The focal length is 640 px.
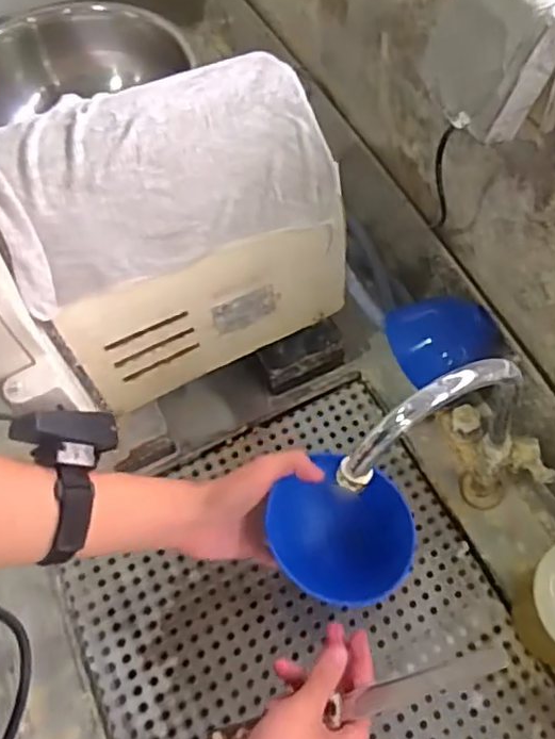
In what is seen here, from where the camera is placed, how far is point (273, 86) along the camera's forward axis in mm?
570

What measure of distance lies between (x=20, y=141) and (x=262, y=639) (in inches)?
20.42

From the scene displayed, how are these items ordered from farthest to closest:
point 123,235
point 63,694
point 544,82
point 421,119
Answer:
1. point 421,119
2. point 63,694
3. point 123,235
4. point 544,82

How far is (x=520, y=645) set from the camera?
0.652 metres

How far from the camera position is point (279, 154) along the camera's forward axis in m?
0.564

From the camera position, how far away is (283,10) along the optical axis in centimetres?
96.0

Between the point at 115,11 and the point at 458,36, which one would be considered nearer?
the point at 458,36

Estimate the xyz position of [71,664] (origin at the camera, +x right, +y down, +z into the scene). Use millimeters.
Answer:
(-193, 283, 686)

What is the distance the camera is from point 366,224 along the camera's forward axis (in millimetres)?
866

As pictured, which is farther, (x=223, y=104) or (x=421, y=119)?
(x=421, y=119)

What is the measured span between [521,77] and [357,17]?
1.443 ft

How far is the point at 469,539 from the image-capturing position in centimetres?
70.4

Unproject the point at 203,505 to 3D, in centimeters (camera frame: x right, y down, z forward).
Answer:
(-5.6, 10.7, 54.2)

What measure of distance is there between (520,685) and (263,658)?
10.07 inches

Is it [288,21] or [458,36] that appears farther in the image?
[288,21]

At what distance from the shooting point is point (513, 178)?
0.627 m

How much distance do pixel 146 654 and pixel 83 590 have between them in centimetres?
9.5

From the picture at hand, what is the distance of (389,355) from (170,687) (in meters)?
0.436

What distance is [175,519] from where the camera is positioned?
53.5 centimetres

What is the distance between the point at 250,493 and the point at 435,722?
0.992 feet

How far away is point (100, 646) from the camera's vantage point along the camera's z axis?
69.2cm

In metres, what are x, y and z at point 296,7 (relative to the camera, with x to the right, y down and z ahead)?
(0.029, -0.540, 0.925)

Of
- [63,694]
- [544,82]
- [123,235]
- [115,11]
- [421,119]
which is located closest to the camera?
[544,82]
